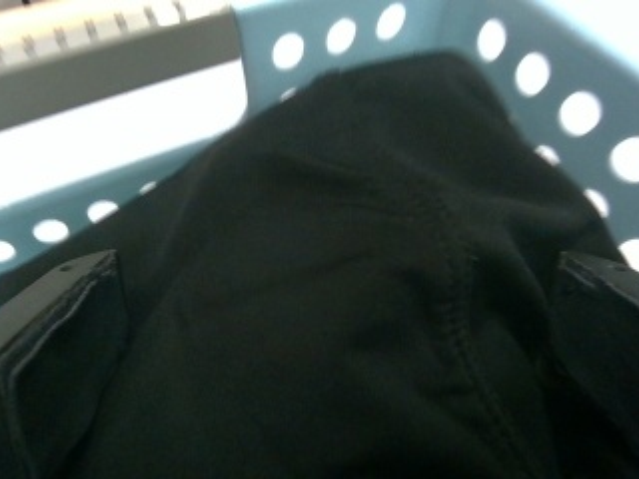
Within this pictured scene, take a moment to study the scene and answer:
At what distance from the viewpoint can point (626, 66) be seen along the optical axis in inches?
3.46

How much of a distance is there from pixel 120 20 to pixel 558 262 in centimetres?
10.3

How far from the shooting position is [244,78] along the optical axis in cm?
10.5

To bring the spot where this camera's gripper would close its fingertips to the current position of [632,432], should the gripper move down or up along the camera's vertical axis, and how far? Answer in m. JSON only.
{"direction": "down", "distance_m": 0.023}

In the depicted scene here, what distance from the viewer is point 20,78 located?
0.082 metres

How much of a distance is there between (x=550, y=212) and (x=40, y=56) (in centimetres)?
10.6

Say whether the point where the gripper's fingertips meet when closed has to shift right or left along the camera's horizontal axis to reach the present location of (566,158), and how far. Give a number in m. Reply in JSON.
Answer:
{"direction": "right", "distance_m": 0.049}

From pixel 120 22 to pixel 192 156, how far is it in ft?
0.105

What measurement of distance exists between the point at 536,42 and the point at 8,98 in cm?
11.5

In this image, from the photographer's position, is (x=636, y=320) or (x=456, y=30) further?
(x=456, y=30)

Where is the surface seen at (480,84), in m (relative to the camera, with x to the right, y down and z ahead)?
(0.035, -0.034, 0.097)

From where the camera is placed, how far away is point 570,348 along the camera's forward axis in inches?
3.31

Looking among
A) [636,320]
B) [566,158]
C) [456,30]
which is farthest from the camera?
[456,30]

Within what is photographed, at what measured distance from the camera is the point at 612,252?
3.42 inches

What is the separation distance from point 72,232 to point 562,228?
0.109 m

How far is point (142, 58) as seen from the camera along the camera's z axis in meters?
0.092

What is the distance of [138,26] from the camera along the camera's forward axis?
0.089 meters

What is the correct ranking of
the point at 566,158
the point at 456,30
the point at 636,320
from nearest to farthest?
the point at 636,320 < the point at 566,158 < the point at 456,30

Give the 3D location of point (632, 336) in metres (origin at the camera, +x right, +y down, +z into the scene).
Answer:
(0.049, 0.015, 0.072)

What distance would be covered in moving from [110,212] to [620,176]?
0.361 ft

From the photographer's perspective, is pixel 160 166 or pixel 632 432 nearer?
pixel 632 432

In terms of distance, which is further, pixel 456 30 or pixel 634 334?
pixel 456 30

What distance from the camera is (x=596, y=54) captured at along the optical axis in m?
0.092

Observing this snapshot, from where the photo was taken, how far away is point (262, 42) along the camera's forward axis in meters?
0.103

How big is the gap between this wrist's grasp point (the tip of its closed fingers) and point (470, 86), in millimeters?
54

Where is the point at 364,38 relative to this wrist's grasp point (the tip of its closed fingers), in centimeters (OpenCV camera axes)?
(1.1, -6.1, 0.2)

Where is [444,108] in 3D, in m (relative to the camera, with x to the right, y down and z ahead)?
(0.026, -0.028, 0.094)
